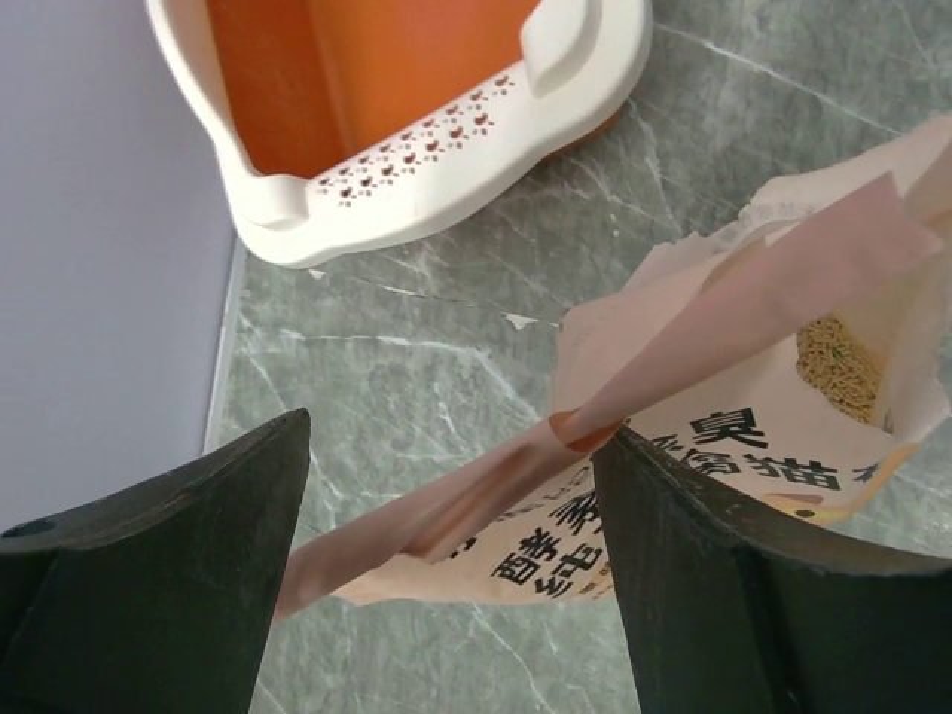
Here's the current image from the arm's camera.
Operator: if the hand moves 80 cm straight ahead, does it still fall short of the litter box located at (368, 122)
Answer yes or no.
Robot: No
Operator: Is the closest approach of the TCP's axis to the bag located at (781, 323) within 4 cm? Answer yes or no.
Robot: No
Operator: Tell me how far into the scene the bag sits, measured from the camera.
Robot: 12.3 cm
